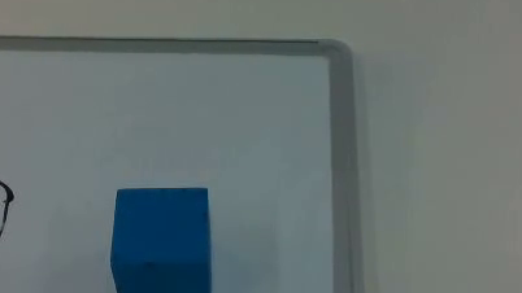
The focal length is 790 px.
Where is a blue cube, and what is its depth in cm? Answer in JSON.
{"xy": [162, 223], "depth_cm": 40.3}
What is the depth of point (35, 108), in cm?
53.8
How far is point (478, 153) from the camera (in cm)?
49.2
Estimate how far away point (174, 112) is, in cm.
52.7
